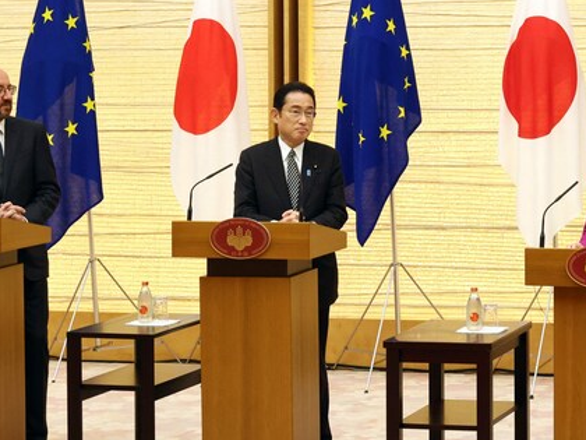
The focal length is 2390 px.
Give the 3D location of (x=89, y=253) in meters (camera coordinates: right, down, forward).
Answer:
(-1.27, 0.21, 14.92)

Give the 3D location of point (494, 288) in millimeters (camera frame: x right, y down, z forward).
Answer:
(1220, 414, 14422)

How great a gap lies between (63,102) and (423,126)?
2287 mm

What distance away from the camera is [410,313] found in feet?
48.1

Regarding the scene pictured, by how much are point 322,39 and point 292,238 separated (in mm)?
6218

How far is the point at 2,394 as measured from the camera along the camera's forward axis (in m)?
9.21

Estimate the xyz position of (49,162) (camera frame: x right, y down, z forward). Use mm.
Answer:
(-1029, -242, 10100)

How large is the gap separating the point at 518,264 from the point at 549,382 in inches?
30.6

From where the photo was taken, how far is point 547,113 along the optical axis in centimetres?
1278

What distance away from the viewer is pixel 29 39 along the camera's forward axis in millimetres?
13796

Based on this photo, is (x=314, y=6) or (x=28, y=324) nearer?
(x=28, y=324)

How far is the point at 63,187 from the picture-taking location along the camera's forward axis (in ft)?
45.3

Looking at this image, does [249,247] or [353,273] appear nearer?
[249,247]

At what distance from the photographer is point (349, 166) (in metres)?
13.1

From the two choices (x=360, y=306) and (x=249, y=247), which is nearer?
(x=249, y=247)

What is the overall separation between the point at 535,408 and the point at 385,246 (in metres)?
2.42

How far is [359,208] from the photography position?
1298 centimetres

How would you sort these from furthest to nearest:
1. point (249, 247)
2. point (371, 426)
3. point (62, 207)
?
point (62, 207) → point (371, 426) → point (249, 247)

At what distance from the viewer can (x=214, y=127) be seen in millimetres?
13589

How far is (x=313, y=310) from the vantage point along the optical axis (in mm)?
9250

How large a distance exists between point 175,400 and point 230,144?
151cm

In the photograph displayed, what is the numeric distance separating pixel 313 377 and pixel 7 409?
1.20 meters

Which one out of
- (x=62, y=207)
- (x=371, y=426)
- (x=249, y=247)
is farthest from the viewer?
(x=62, y=207)
